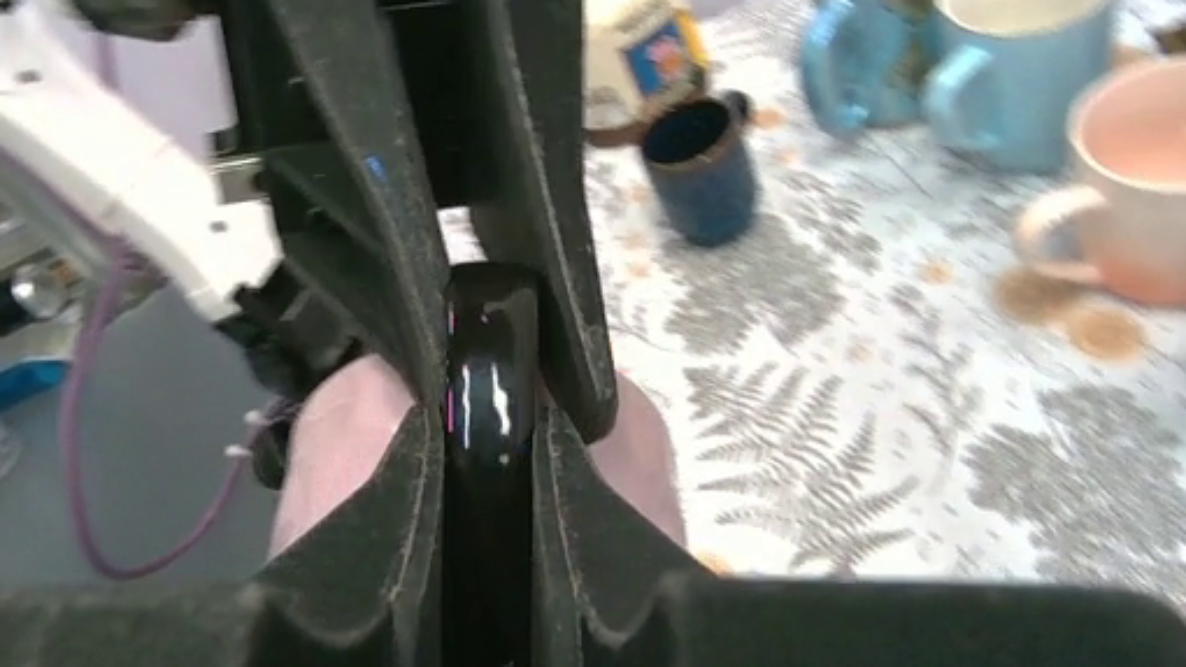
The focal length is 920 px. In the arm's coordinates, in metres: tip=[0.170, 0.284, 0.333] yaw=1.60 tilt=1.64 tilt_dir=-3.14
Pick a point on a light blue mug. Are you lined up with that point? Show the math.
Light blue mug: at (1038, 45)
Going straight down, the gripper lands at: (494, 422)
Gap right in the picture: about 0.197 m
Gap up in the picture: about 0.317 m
Picture right, in the arm's axes = (cos(yaw), sin(yaw)) = (cos(1.60), sin(1.60)) = (-0.029, 1.000)
Picture up, in the arm's axes = (-sin(yaw), cos(yaw)) = (-1.000, -0.029)
Move = gap right * picture right + gap up * picture up = 0.197 * (-0.029, 1.000) + 0.317 * (-1.000, -0.029) = (-0.323, 0.188) m
New position = tip + move = (0.170, 0.284) + (-0.323, 0.188) = (-0.153, 0.472) m
Distance to move = sqrt((-0.323)^2 + 0.188^2) = 0.374 m
Lined up (within 0.02 m)? 0.374 >= 0.02, so no
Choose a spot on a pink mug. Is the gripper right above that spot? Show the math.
Pink mug: at (1156, 203)
Going straight down, the gripper lands at: (494, 422)
Gap right in the picture: about 0.207 m
Gap up in the picture: about 0.217 m
Picture right, in the arm's axes = (cos(yaw), sin(yaw)) = (cos(1.60), sin(1.60)) = (-0.029, 1.000)
Picture up, in the arm's axes = (-sin(yaw), cos(yaw)) = (-1.000, -0.029)
Move = gap right * picture right + gap up * picture up = 0.207 * (-0.029, 1.000) + 0.217 * (-1.000, -0.029) = (-0.223, 0.201) m
New position = tip + move = (0.170, 0.284) + (-0.223, 0.201) = (-0.053, 0.485) m
Distance to move = sqrt((-0.223)^2 + 0.201^2) = 0.300 m
Lined up (within 0.02 m)? 0.300 >= 0.02, so no
